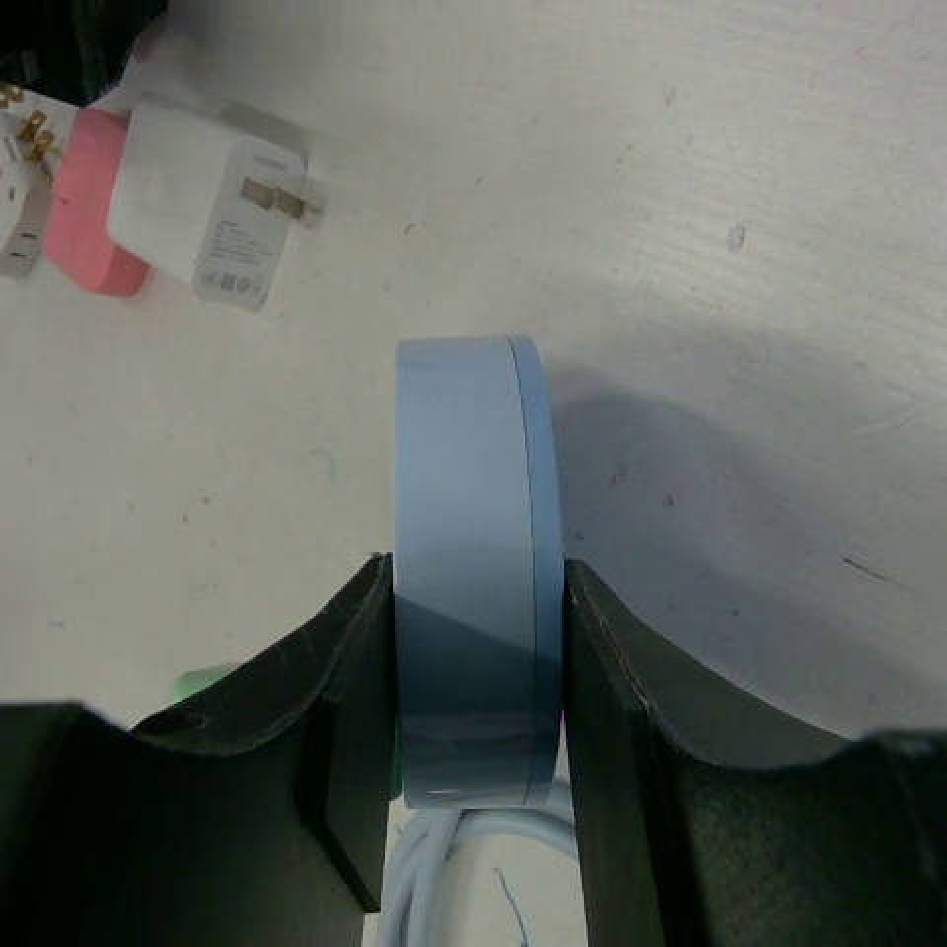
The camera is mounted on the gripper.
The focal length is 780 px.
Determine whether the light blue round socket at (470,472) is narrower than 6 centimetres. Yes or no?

Yes

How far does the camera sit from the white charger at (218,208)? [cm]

Approximately 24.2 centimetres

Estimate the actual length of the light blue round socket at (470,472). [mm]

Approximately 88 millimetres

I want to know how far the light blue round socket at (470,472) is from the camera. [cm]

Approximately 12.7 centimetres

